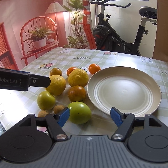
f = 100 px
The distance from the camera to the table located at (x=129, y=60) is 0.387 meters.
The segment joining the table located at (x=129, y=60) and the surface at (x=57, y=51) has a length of 0.429 meters.
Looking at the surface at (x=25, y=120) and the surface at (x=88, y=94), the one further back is the surface at (x=88, y=94).
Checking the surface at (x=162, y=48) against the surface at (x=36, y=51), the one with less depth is the surface at (x=162, y=48).
